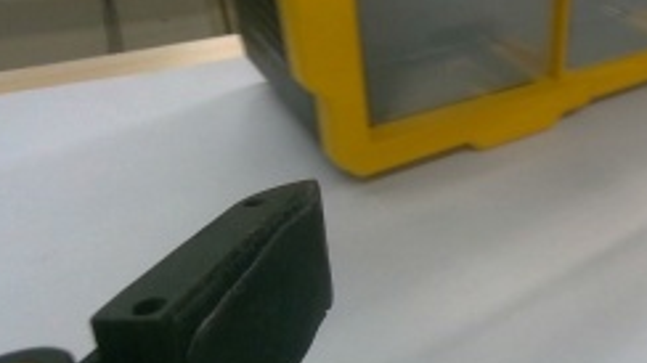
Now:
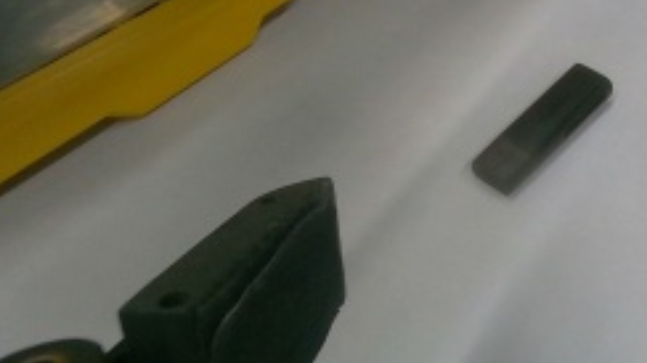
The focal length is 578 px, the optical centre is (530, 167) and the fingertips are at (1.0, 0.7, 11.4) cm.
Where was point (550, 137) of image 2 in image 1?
out of view
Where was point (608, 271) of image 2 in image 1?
out of view
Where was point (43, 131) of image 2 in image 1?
[433, 140]
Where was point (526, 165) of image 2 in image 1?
out of view
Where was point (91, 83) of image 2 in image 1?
[464, 121]
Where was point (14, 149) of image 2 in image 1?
[418, 145]
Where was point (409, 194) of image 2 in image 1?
out of view
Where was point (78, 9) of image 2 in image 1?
[466, 81]
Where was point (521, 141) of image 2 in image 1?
out of view
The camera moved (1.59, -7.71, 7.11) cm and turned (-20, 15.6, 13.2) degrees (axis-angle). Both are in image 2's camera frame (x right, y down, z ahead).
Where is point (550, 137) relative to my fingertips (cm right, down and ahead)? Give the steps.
In image 1: out of view, so can't triangulate
Estimated depth ≈ 20.0 cm
Right of the camera = (x - centre x) × depth / focal length = (550 - 530) × 20.0 / 578 = 0.7 cm
Down from the camera = (y - centre y) × depth / focal length = (137 - 167) × 20.0 / 578 = -1.0 cm
Offset = (right, down, depth) - fingertips = (0.7, -1.0, 20.0) - (1.0, 0.7, 11.4) = (-0.3, -1.7, 8.6) cm
Between the fingers? no
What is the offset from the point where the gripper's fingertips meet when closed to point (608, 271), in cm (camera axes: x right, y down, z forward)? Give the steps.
In image 1: out of view, so can't triangulate
Estimated depth ≈ 17.8 cm
Right of the camera = (x - centre x) × depth / focal length = (608 - 530) × 17.8 / 578 = 2.4 cm
Down from the camera = (y - centre y) × depth / focal length = (271 - 167) × 17.8 / 578 = 3.2 cm
Offset = (right, down, depth) - fingertips = (2.4, 3.2, 17.8) - (1.0, 0.7, 11.4) = (1.4, 2.5, 6.4) cm
Between the fingers? no
